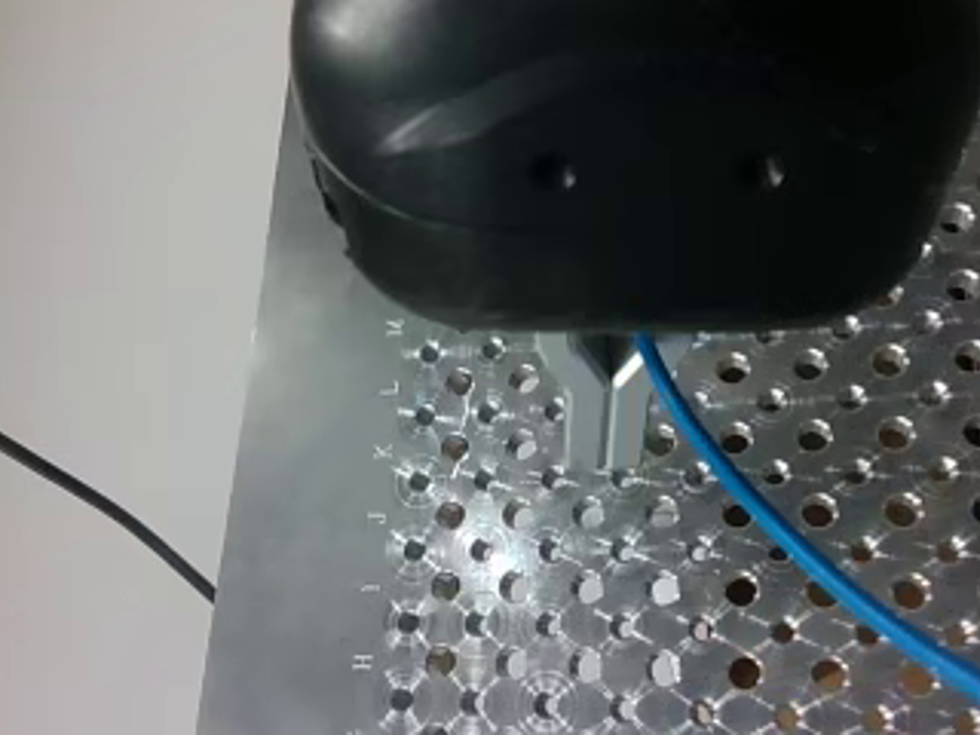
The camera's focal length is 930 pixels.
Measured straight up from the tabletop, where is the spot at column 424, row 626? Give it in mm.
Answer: About 0 mm.
